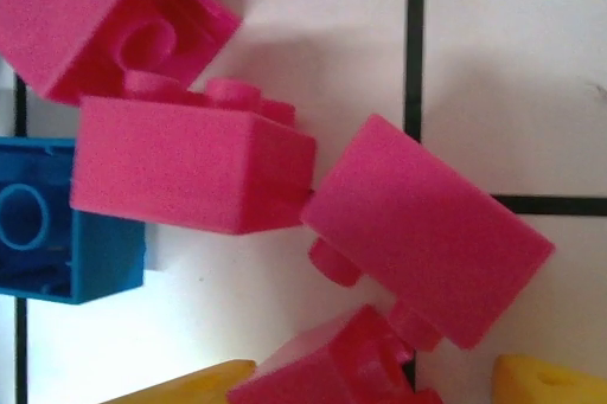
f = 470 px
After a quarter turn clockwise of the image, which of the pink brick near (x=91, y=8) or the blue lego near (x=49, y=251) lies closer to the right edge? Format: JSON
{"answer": "the pink brick"}

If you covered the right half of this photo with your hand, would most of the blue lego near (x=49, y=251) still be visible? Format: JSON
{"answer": "yes"}

